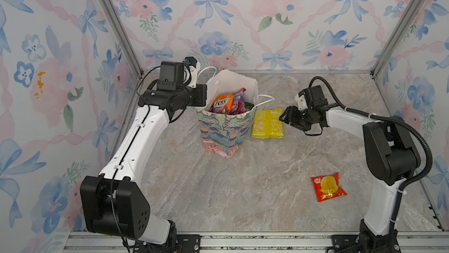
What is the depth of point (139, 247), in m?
0.751
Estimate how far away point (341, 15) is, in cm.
103.5
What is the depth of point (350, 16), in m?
1.040
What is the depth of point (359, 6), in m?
1.007
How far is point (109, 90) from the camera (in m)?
1.011
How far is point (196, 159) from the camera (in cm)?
94.3
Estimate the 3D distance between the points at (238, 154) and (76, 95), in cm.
58.9
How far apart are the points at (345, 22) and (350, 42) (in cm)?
12.5
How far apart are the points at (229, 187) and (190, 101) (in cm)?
36.1
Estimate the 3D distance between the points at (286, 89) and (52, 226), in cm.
96.7
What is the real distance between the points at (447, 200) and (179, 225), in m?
0.898
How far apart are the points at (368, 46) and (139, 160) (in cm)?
109.2
